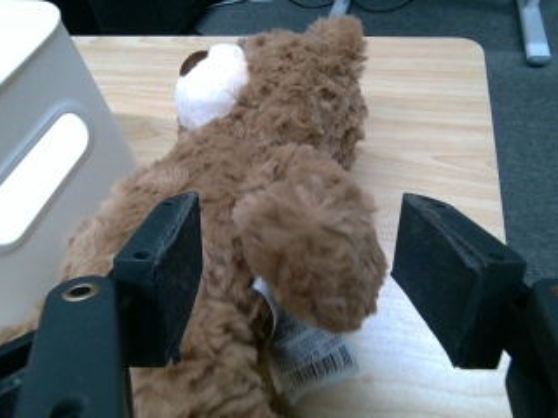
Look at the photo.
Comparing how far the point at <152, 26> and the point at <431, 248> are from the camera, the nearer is the point at <431, 248>.
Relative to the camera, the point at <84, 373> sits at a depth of 0.049 metres.
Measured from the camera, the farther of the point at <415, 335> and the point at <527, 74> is the point at <527, 74>.
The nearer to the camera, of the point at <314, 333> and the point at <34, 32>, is the point at <314, 333>.
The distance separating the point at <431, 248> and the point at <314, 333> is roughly 0.096 metres.
